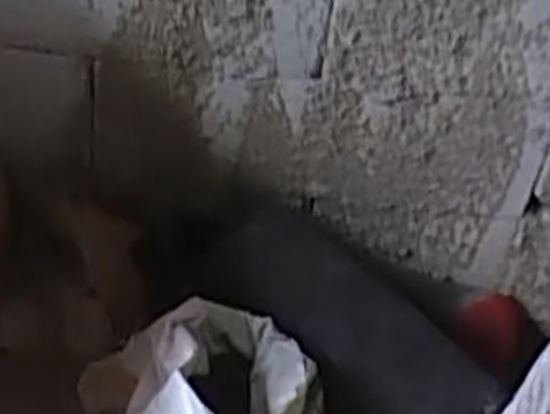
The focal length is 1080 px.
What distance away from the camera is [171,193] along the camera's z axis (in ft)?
4.828

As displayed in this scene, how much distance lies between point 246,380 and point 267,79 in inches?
14.86

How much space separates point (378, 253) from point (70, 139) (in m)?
0.465

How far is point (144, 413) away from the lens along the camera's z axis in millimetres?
1144

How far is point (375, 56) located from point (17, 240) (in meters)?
0.508

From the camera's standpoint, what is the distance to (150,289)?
145.4 cm

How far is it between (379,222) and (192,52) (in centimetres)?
37.0

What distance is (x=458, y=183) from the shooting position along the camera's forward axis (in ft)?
4.826

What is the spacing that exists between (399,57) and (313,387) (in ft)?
1.362

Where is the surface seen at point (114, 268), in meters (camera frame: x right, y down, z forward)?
(-0.217, 0.082, 1.442)

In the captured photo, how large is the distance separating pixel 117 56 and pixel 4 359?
0.406 m

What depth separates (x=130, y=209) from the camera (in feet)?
4.824

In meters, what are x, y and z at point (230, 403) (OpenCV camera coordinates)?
(-0.055, 0.240, 1.305)

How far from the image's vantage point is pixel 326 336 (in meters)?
1.365

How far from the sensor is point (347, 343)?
1.373 metres

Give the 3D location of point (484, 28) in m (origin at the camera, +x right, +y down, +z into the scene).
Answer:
(0.245, -0.209, 1.306)

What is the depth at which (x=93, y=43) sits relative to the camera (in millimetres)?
1337

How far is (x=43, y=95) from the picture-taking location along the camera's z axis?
1.376 meters
